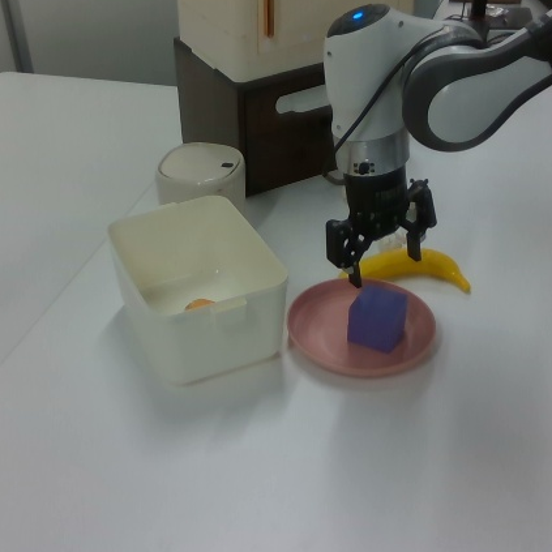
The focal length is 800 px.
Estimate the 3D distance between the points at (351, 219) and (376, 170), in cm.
9.0
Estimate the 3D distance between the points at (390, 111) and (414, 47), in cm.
7.3
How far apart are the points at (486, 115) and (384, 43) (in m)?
0.139
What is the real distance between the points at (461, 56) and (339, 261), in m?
0.306
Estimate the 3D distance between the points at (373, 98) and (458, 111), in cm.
11.7
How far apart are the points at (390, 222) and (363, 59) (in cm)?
23.6
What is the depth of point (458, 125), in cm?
78.8
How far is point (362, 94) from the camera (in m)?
0.871
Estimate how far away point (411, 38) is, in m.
0.858
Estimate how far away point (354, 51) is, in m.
0.848
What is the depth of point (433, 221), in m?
1.032
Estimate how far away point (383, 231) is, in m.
1.008
